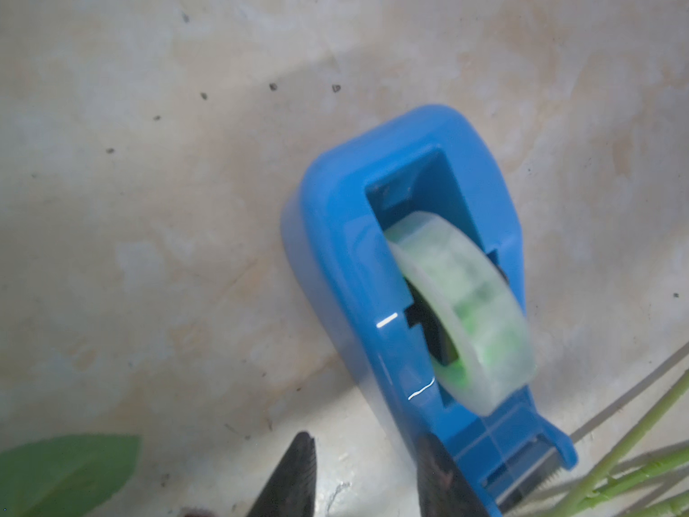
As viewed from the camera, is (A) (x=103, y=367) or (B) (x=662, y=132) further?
(B) (x=662, y=132)

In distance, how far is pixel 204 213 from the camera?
99 millimetres

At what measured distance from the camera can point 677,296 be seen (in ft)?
0.512

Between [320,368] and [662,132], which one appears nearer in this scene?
[320,368]

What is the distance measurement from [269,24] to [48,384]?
0.406ft

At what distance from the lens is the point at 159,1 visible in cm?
9.5

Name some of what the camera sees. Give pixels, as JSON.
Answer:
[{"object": "tape dispenser", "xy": [334, 275]}]

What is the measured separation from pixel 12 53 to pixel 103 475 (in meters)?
0.115

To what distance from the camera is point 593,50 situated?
140 millimetres

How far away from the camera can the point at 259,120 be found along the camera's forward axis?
103mm

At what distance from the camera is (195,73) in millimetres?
98

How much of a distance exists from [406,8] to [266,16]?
53mm

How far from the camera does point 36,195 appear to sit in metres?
0.088

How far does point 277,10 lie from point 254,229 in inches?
2.74

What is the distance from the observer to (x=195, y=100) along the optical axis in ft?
0.321

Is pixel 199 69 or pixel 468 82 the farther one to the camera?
pixel 468 82

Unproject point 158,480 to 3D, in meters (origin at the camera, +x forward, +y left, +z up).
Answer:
(0.096, 0.059, -0.066)

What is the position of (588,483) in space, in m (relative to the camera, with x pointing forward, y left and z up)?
(0.141, -0.119, -0.102)
